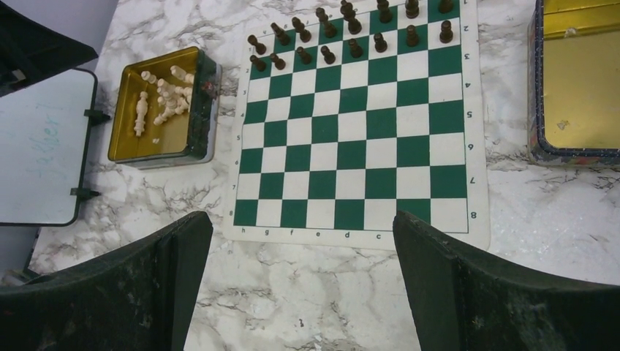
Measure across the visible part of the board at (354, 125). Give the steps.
Physical size ≈ 33.2 cm
Endpoints: (233, 126), (482, 124)
Size in pixels = √((482 - 233)² + (126 - 124)²) = 249 px
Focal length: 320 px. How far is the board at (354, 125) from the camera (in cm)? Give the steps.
Distance = focal length × physical size / size in pixels = 320 × 33.2 / 249 = 42.7 cm
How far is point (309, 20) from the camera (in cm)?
46.9
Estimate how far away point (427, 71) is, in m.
0.38
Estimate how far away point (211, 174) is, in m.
0.48
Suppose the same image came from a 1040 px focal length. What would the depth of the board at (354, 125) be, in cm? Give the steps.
Distance = focal length × physical size / size in pixels = 1040 × 33.2 / 249 = 138.7 cm
